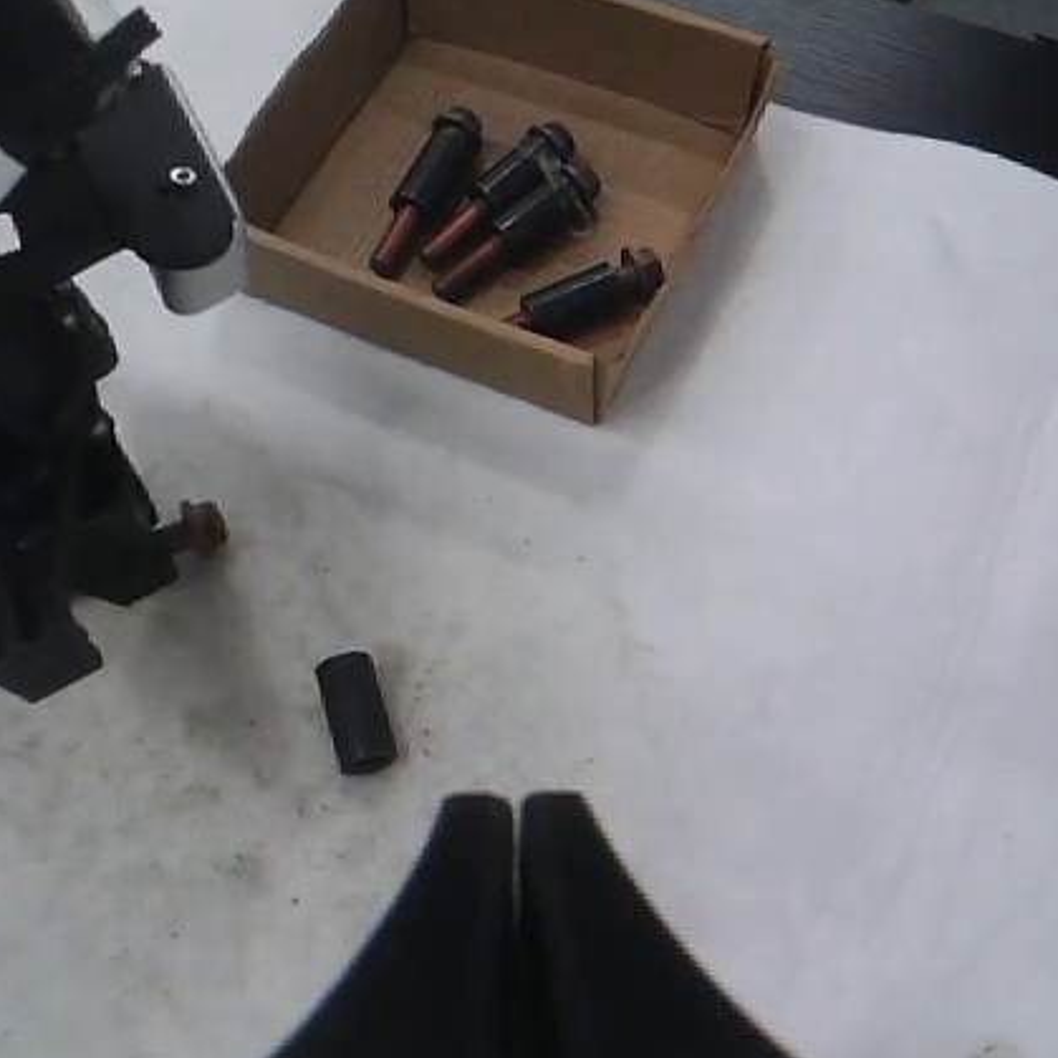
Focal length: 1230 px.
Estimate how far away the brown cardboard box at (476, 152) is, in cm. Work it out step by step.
Real span ≈ 16.0 cm
Opposite edges: (286, 77), (692, 239)
Span in the image = sqrt((692 - 286)^2 + (239 - 77)^2) = 437 px
Depth = focal length * real span / span in the image = 1230 * 16.0 / 437 = 45.0 cm
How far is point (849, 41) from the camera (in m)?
0.50
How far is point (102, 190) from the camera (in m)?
0.28
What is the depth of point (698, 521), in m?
0.41
